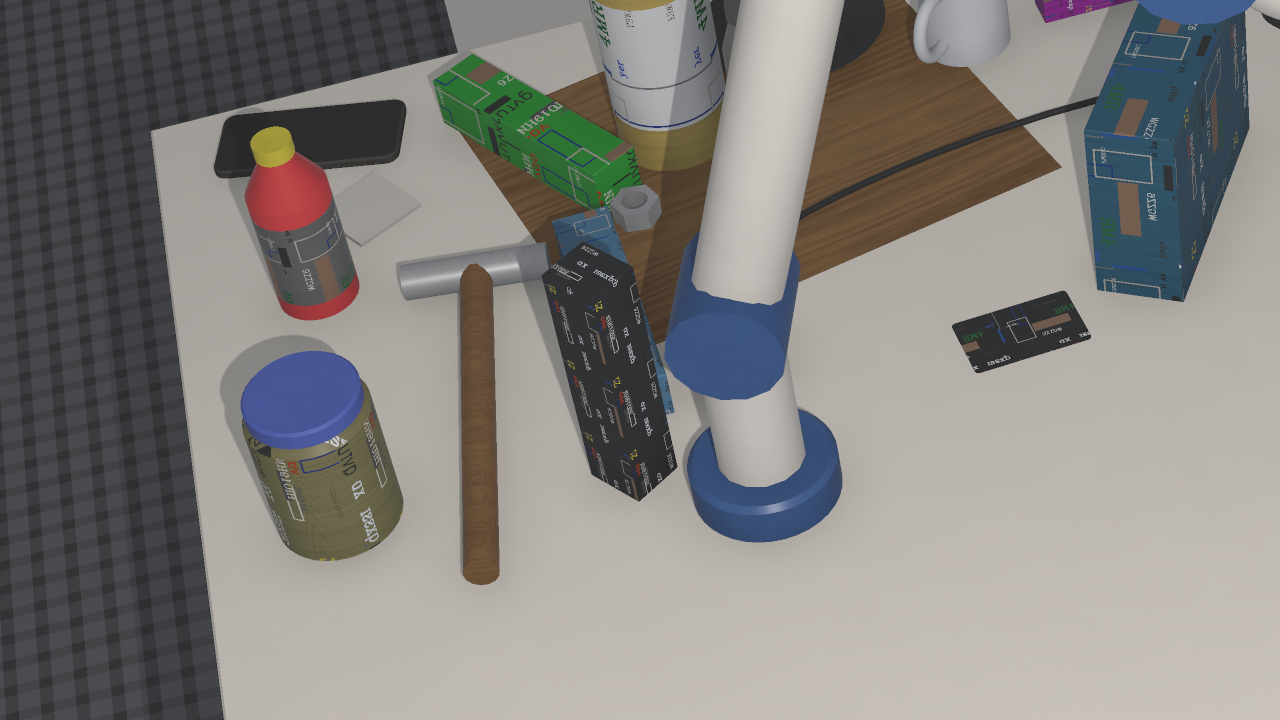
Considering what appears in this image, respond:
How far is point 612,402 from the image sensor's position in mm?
2050

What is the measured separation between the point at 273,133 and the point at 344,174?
0.649 ft

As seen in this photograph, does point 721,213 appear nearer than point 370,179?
Yes

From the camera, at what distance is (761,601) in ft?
6.660

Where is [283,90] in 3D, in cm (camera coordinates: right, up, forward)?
(-44.0, 33.2, 381.0)

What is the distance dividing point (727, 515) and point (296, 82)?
6.178 feet

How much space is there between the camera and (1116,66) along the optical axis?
2.130 m

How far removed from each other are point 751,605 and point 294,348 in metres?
0.451

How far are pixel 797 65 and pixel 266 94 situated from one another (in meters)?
2.091

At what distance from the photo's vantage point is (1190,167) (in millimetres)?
2122

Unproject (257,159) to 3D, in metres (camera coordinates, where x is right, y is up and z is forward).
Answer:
(-0.275, 0.144, 2.224)

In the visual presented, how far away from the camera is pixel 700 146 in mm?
2350

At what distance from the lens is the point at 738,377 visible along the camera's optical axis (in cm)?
196.8

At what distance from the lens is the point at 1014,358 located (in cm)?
215.3

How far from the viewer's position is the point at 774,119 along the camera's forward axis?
72.02 inches

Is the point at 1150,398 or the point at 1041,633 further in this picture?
the point at 1150,398

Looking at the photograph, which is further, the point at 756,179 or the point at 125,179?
the point at 125,179
